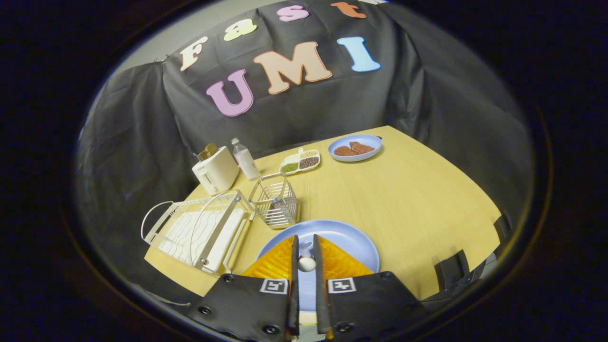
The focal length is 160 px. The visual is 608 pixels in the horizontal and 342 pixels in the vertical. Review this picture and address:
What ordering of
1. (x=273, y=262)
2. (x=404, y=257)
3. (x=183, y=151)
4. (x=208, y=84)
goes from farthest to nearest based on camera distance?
(x=183, y=151), (x=208, y=84), (x=404, y=257), (x=273, y=262)

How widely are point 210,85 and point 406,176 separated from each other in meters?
1.18

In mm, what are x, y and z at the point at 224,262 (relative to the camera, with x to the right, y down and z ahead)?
(-199, 237, 282)

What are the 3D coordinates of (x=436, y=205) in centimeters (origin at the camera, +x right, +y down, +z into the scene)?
(29.1, 7.2, 25.4)

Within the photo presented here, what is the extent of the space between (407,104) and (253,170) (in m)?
0.91

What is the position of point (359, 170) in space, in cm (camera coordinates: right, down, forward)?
(16.2, -2.3, 46.0)

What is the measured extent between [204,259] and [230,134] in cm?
90.0

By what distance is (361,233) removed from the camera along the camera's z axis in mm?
253

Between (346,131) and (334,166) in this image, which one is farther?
(346,131)

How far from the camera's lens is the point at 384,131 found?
64.9 centimetres

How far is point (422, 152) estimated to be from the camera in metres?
0.42

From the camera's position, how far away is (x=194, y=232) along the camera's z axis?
1.325ft

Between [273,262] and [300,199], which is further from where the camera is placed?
[300,199]

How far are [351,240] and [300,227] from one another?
0.11 metres

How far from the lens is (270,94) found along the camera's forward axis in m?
0.75

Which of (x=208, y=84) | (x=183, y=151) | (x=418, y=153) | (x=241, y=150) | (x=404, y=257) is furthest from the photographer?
(x=183, y=151)

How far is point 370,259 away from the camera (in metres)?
0.21

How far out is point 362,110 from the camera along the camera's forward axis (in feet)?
2.44

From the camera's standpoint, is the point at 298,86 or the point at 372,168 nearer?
the point at 372,168

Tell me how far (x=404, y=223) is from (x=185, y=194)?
120.3 cm

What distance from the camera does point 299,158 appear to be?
0.63m

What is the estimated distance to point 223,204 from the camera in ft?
1.66

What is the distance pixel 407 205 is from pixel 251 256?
0.38m
